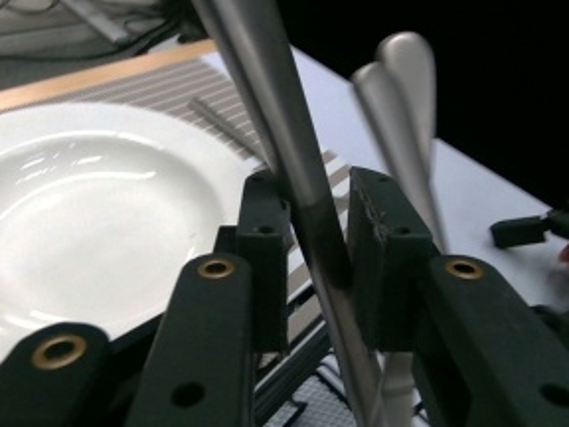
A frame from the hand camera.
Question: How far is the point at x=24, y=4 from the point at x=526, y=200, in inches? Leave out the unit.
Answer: 78.5

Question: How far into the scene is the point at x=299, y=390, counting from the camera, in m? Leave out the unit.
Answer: 0.232

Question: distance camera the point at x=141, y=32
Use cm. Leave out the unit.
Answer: 176.1

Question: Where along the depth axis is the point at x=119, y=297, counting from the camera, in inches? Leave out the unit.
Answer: 9.6

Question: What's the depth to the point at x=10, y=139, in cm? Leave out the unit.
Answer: 27.5

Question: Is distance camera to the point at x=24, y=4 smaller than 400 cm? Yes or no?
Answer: Yes.

